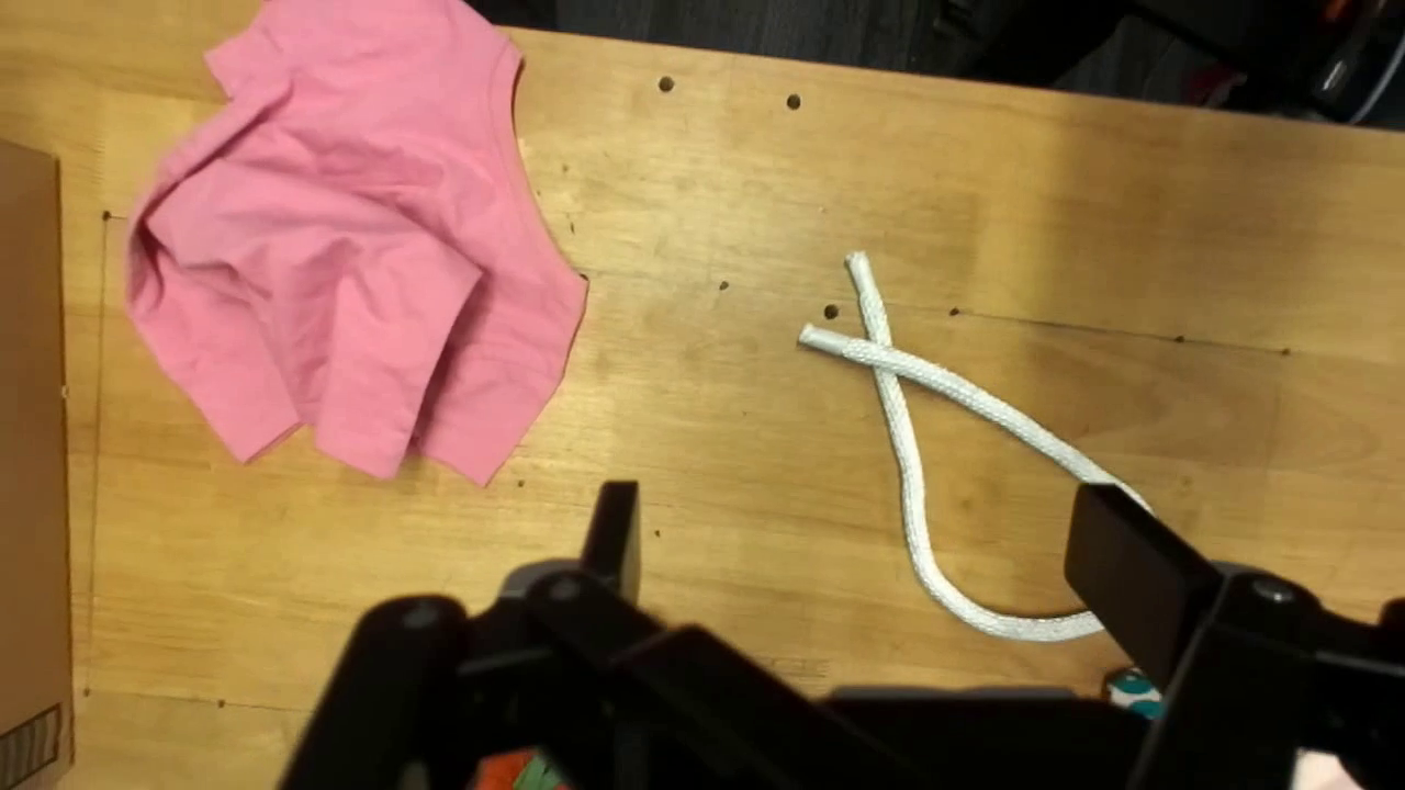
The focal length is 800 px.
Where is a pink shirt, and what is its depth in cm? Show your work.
Position in the image: (358, 292)
Edges: (134, 219), (554, 247)
Size in pixels = √((554 − 134)² + (247 − 219)²) = 421 px
True size ≈ 24.6 cm
Distance from the camera = focal length × true size / size in pixels = 800 × 24.6 / 421 = 46.7 cm
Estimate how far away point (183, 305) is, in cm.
50.3
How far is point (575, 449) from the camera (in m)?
0.519
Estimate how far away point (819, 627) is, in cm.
52.7
